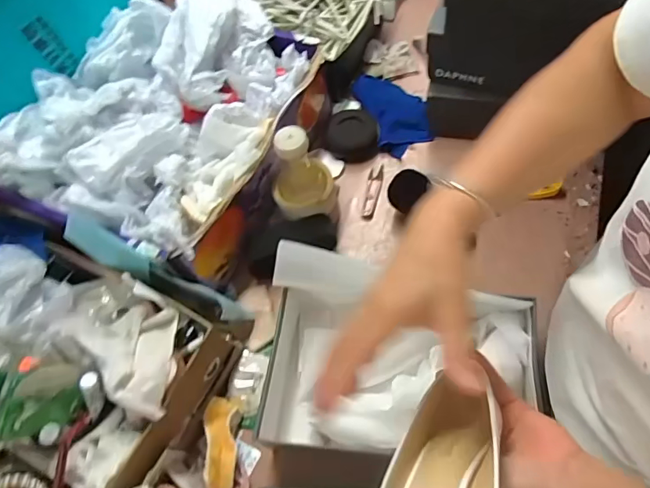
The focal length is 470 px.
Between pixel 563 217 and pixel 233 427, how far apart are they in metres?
0.52

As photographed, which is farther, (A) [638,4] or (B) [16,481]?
(B) [16,481]

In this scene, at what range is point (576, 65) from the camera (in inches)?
13.48

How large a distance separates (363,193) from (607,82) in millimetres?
419

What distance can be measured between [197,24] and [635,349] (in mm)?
620

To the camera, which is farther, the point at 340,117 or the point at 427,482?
the point at 340,117

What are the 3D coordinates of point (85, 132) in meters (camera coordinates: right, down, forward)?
(-0.282, -0.138, 0.577)

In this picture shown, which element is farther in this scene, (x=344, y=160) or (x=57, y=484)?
(x=344, y=160)

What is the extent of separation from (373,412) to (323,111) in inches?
19.25

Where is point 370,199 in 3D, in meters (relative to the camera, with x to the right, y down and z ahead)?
(0.074, -0.073, 0.718)

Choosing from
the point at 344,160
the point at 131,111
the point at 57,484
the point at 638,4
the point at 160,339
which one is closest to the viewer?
the point at 638,4

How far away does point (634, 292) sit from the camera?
28.8 cm

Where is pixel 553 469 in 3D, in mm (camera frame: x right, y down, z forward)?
(154, 148, 316)

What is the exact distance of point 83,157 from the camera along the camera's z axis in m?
0.56

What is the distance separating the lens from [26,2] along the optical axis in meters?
0.59

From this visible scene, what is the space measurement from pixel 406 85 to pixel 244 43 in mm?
310

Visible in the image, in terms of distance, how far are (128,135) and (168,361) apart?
0.28m

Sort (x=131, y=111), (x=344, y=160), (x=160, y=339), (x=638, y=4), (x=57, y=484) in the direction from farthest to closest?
(x=344, y=160), (x=131, y=111), (x=160, y=339), (x=57, y=484), (x=638, y=4)

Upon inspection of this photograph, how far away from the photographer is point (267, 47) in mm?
682

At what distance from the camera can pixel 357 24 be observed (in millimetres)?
789

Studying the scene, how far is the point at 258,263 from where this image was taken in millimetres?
664

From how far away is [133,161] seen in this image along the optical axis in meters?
0.58

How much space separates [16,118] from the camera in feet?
2.00
